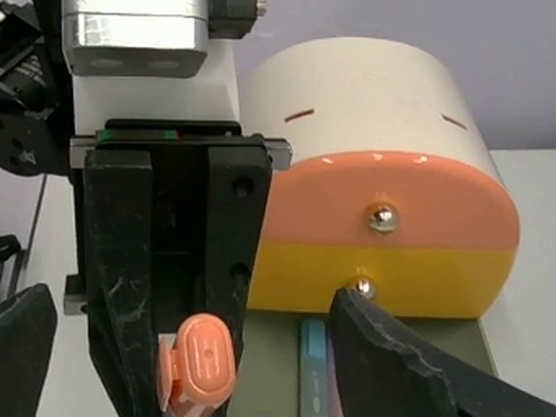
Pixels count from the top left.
**Question:** Estimate depth: the point at <116, 186>.
**Answer:** It's 20.7 cm away.

**Question:** Compute the norm of the vector from the point at <480, 251> to the point at <478, 381>.
**Answer:** Around 41.3 cm.

**Question:** Give me the depth of the point at <480, 251>.
**Answer:** 48.8 cm from the camera.

**Question:** At what distance from the camera does the point at <543, 109> appear?
**Answer:** Depth: 88.2 cm.

**Question:** Compute the depth of the point at <95, 15> in camera coordinates.
**Answer:** 17.5 cm, roughly.

**Question:** what depth is the point at <478, 381> at
**Answer:** About 9.3 cm.

**Question:** Distance between the point at <67, 368> and the point at <543, 109> please
**Answer:** About 68.6 cm.

